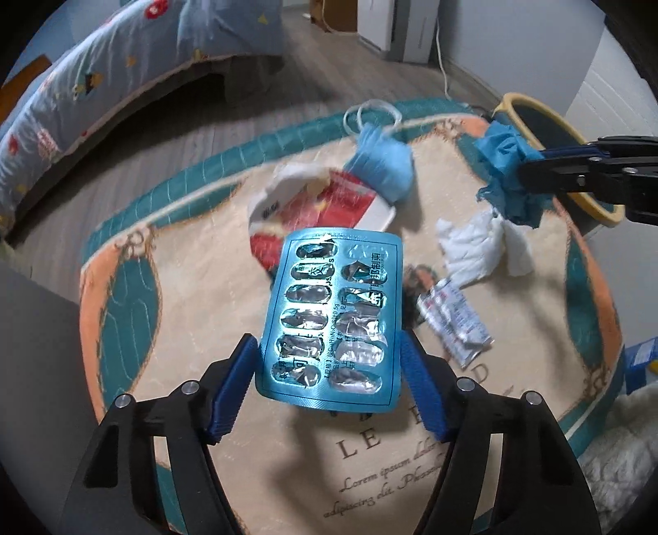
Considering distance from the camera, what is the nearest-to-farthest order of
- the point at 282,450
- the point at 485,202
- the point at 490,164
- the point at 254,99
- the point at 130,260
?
the point at 490,164 → the point at 282,450 → the point at 130,260 → the point at 485,202 → the point at 254,99

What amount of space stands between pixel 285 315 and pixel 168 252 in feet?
0.416

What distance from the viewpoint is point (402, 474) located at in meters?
0.117

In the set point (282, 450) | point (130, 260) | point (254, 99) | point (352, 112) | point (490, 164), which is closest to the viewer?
point (490, 164)

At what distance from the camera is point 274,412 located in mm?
136

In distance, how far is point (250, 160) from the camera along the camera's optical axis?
198 mm

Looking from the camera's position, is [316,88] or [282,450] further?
[316,88]

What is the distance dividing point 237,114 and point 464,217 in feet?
2.397

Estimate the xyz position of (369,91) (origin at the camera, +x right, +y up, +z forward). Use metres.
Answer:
(0.128, 0.584, 0.664)

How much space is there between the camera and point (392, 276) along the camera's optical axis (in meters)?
0.126

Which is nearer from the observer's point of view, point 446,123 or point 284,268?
point 284,268

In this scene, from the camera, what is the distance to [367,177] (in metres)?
0.164

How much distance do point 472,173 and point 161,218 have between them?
0.933 ft

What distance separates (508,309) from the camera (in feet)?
0.510

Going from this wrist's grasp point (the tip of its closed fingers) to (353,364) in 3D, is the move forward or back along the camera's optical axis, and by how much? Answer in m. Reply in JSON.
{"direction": "back", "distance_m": 0.025}

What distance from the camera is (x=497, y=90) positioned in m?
0.593

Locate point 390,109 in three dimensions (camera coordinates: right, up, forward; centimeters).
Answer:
(6.1, 16.2, 21.0)

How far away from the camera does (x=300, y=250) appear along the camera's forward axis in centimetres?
13.6

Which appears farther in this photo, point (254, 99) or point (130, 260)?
point (254, 99)

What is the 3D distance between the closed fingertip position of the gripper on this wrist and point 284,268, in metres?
0.044

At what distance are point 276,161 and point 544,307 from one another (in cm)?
25.9

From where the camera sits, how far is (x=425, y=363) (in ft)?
0.285

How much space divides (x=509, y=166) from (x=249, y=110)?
2.513ft

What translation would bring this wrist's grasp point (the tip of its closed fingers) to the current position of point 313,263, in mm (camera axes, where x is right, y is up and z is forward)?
(-8, 39, 0)

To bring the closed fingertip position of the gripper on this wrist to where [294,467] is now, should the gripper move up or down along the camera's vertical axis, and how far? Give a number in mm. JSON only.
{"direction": "down", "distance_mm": 87}

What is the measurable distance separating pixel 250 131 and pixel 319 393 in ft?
2.223

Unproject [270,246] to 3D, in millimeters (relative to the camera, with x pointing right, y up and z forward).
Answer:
(-37, 16, 153)
